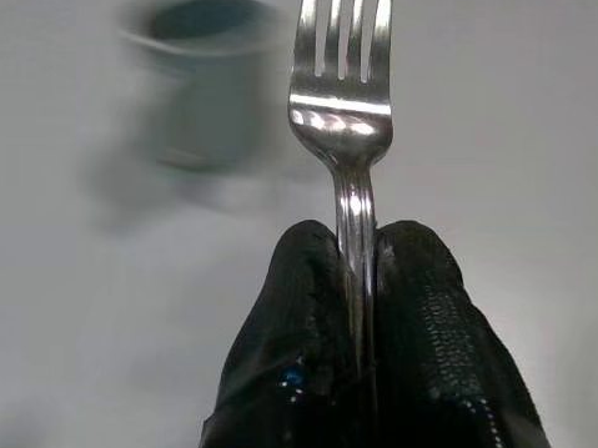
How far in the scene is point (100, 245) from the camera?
10.47 inches

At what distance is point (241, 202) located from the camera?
0.288 m

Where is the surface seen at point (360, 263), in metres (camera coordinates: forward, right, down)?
(0.092, 0.011, 0.007)

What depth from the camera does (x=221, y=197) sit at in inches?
11.43

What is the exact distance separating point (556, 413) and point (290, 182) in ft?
0.575

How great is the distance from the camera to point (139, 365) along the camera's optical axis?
0.216m

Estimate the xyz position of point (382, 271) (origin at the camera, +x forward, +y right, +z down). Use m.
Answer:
(0.083, 0.013, 0.008)

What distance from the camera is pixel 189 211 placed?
284 mm

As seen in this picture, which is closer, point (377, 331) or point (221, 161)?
point (377, 331)

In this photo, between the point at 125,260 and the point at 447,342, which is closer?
the point at 447,342

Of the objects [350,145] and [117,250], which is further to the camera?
[117,250]

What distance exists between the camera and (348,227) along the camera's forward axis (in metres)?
0.098

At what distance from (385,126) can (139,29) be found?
19.2cm

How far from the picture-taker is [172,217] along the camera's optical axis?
0.918ft

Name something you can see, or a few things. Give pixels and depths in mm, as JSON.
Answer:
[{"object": "polished steel fork", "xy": [341, 95], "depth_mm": 121}]

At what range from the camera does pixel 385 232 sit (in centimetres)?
9.3
